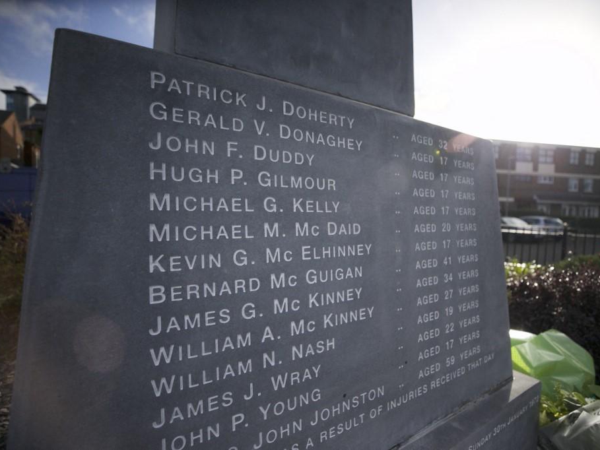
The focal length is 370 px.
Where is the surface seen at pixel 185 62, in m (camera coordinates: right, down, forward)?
(-0.41, -0.59, 1.35)

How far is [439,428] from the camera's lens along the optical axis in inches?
82.7

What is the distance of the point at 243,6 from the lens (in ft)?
5.24

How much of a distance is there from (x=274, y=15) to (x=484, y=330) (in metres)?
2.33

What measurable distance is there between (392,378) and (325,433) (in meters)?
0.48

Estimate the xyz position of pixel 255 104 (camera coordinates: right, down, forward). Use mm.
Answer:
(-180, -487, 1501)

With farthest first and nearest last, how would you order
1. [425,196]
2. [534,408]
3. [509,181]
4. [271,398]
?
[509,181]
[534,408]
[425,196]
[271,398]

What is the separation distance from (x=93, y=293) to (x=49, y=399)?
1.04 ft

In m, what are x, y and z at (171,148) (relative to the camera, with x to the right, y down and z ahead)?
(-0.44, -0.26, 1.28)

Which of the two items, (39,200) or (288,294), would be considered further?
(288,294)

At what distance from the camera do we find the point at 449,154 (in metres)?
2.40

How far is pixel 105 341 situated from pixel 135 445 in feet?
1.21

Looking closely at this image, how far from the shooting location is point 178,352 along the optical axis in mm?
1281

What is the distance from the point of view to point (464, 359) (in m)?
2.35

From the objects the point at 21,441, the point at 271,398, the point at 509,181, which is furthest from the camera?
the point at 509,181

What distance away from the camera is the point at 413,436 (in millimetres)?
2031

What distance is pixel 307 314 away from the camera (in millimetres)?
1600

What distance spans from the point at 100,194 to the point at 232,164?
46 centimetres

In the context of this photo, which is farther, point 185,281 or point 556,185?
point 556,185

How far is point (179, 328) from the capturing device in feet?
4.21

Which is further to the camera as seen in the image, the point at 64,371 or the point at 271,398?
the point at 271,398

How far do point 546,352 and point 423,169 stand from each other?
7.03 feet

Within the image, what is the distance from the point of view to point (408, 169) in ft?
6.80
